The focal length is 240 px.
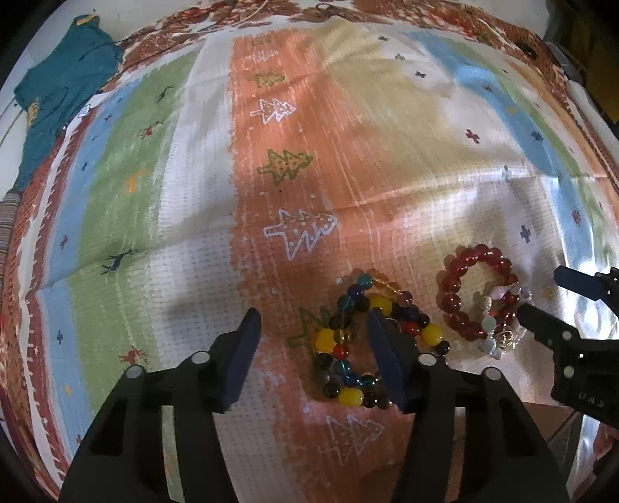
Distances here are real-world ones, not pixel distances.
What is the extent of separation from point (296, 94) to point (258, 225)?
155 millimetres

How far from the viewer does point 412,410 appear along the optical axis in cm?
6.0

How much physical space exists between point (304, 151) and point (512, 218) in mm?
186

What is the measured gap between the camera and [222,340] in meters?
0.086

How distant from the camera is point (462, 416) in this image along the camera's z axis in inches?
4.22

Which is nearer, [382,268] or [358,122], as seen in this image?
[382,268]

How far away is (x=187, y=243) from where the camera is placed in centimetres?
13.4

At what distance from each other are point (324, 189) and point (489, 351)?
16.1 cm

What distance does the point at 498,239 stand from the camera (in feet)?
0.481

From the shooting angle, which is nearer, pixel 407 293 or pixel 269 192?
pixel 407 293

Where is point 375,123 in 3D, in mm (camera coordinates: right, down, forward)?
(55, -116, 181)

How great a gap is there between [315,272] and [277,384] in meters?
0.070

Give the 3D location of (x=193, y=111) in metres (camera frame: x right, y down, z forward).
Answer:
(-0.128, -0.153, 0.196)

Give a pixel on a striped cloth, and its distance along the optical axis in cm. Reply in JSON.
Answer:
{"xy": [348, 163], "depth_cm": 16.7}

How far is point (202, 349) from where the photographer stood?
0.123 m

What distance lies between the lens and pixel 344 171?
164mm

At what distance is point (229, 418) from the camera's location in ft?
0.357

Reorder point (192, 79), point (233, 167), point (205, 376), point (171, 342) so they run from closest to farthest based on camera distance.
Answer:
1. point (205, 376)
2. point (171, 342)
3. point (233, 167)
4. point (192, 79)
